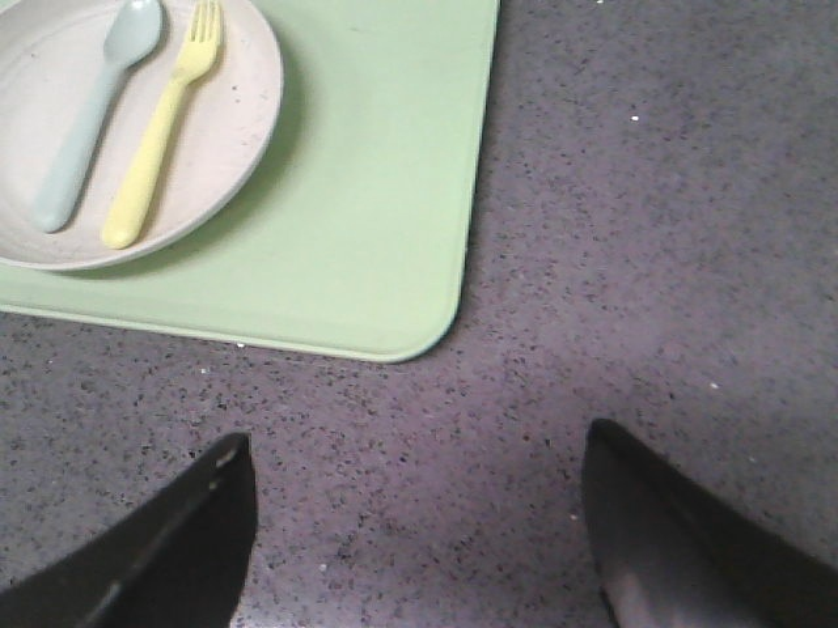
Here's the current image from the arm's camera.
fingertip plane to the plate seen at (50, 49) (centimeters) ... 31.5
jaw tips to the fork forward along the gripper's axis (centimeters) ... 31.0
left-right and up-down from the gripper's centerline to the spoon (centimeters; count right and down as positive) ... -16.9, -8.0
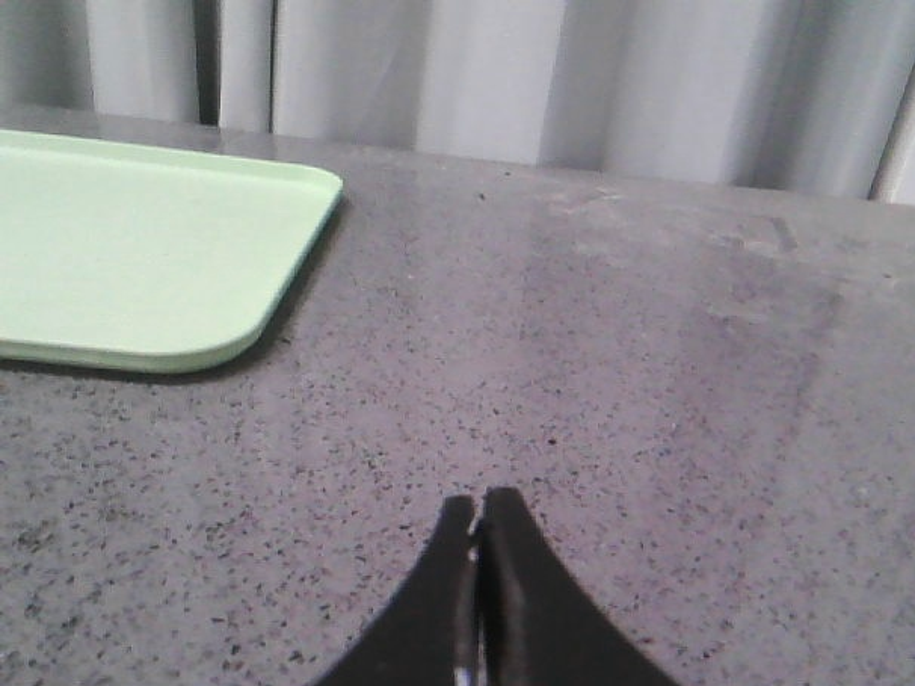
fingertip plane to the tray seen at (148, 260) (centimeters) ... 26.4
